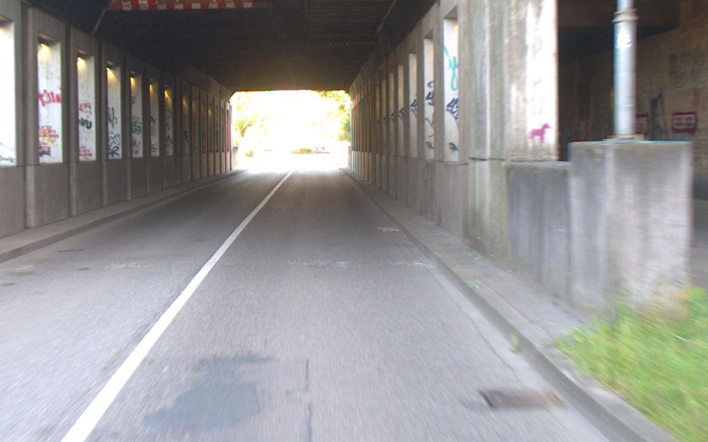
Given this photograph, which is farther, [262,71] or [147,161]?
[262,71]

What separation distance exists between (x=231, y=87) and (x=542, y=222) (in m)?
45.8

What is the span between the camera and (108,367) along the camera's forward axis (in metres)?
7.24

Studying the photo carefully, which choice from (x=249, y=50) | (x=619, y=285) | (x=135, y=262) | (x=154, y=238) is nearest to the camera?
(x=619, y=285)

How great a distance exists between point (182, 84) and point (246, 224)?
782 inches

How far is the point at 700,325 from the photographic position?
23.9 ft

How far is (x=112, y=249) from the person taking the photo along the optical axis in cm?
1546

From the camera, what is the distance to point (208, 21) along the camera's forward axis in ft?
82.4

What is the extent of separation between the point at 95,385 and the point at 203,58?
3013 centimetres

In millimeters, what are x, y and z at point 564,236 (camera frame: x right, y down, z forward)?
(1884, 127, 9090)

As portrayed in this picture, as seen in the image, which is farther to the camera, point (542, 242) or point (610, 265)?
point (542, 242)

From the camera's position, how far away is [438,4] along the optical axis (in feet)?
58.5

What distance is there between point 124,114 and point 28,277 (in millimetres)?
14395

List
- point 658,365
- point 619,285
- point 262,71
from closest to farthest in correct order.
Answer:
1. point 658,365
2. point 619,285
3. point 262,71

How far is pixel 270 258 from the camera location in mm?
13786

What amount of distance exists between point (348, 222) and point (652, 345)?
1435cm

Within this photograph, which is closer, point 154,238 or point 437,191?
point 154,238

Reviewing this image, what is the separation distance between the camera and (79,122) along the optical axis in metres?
21.0

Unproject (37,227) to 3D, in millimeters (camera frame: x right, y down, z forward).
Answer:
(-5666, 120, 17833)

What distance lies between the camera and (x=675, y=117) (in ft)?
79.2

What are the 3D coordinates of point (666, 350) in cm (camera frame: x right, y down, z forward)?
(201, 79, 661)

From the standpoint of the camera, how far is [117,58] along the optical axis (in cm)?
2532

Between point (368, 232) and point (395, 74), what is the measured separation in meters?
10.0
